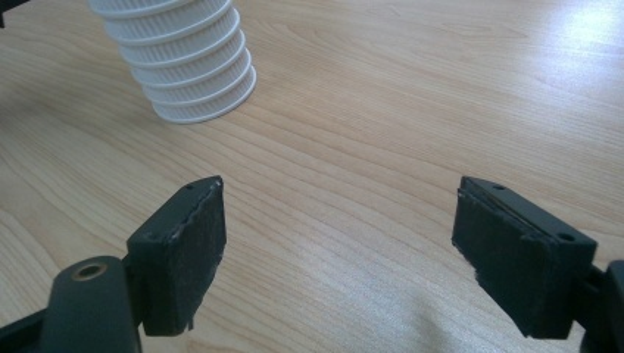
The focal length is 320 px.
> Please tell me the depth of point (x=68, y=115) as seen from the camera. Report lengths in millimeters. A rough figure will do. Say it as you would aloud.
two hundred forty-five millimetres
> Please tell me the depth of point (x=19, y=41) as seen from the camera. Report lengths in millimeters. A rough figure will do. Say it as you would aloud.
three hundred forty-six millimetres
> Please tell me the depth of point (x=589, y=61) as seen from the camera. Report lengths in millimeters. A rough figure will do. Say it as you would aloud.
two hundred six millimetres
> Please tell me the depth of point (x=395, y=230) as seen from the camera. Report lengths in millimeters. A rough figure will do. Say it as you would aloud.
one hundred fifty millimetres
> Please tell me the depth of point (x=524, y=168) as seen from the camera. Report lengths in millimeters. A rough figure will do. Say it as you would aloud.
one hundred sixty-one millimetres
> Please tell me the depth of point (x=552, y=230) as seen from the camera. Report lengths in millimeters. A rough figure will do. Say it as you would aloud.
sixty-seven millimetres
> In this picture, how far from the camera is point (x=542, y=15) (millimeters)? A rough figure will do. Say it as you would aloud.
two hundred forty-six millimetres
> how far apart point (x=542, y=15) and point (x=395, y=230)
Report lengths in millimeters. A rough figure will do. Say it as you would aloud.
two hundred twenty-eight millimetres
